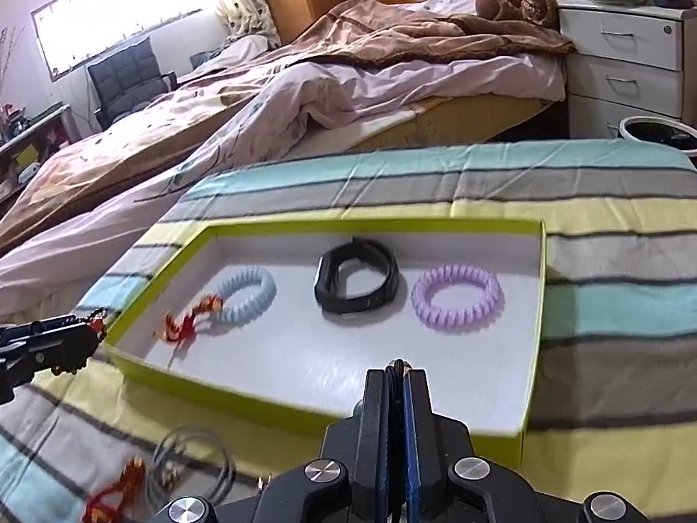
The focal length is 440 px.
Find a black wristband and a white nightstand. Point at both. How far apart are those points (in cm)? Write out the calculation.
Black wristband: pixel (372, 254), depth ≈ 30.3 cm
White nightstand: pixel (643, 59), depth ≈ 92.7 cm
Offset across the image ≈ 89.8 cm
Depth offset = 92.7 - 30.3 = 62.4 cm
Distance = sqrt(offset across the image^2 + depth offset^2) = sqrt(89.8^2 + 62.4^2) = 109.4 cm
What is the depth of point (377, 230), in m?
0.31
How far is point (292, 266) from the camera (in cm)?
33.3
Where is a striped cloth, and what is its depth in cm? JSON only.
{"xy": [667, 398], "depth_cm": 17.7}
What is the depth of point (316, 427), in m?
0.20
